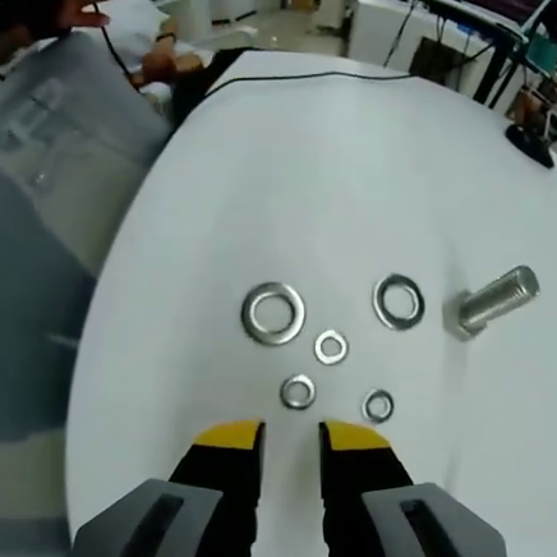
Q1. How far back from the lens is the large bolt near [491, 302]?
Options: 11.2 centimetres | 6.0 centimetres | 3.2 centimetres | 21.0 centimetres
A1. 11.2 centimetres

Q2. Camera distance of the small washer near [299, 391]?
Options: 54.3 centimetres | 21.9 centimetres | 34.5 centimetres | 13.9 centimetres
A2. 13.9 centimetres

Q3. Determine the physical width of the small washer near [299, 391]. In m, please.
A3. 0.018 metres

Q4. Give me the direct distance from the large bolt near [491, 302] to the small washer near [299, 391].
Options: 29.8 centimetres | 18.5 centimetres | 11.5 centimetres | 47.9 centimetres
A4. 11.5 centimetres

